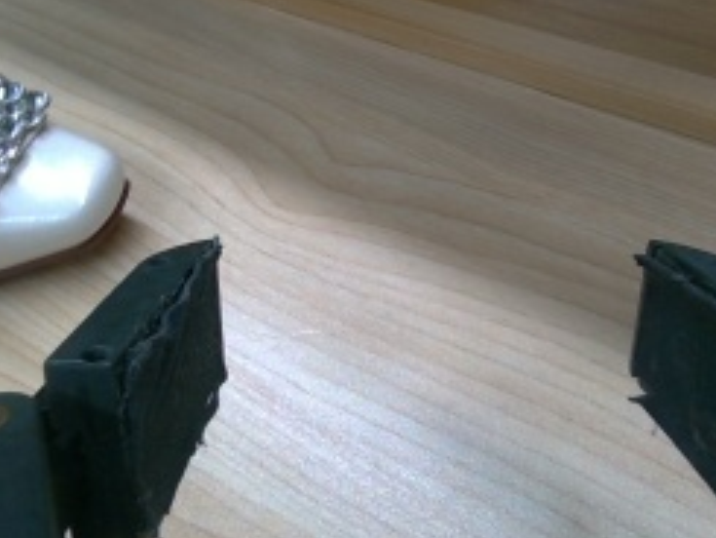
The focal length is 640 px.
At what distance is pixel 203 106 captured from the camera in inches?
9.21

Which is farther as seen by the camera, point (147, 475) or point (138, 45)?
point (138, 45)

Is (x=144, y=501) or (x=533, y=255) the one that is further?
(x=533, y=255)

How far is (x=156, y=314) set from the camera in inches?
2.99

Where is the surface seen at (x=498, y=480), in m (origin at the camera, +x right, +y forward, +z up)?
(0.030, 0.138, -0.045)

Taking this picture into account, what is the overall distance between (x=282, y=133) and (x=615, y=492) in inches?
5.91

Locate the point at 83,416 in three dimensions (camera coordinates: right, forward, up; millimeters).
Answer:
(-28, 66, -15)

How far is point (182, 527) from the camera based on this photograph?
0.461ft

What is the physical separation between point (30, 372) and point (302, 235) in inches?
3.21

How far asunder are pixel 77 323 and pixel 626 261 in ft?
0.497

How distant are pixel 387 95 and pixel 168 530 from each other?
154 millimetres

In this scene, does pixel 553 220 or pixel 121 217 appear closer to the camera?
pixel 553 220

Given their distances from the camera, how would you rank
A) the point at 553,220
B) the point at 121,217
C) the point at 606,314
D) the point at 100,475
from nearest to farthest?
the point at 100,475 < the point at 606,314 < the point at 553,220 < the point at 121,217

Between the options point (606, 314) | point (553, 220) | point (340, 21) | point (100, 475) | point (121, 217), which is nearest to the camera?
point (100, 475)

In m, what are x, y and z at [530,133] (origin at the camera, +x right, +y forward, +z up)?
(0.056, 0.204, 0.044)

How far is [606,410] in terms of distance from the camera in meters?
0.144

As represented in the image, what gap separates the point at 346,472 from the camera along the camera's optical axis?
143 mm

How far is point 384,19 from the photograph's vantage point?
9.59 inches

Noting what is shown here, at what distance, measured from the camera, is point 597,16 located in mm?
232

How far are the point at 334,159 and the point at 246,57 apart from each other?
0.244ft

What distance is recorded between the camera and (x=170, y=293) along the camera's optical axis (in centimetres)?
8.0

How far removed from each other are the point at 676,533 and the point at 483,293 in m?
0.069

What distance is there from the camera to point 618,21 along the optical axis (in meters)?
0.228
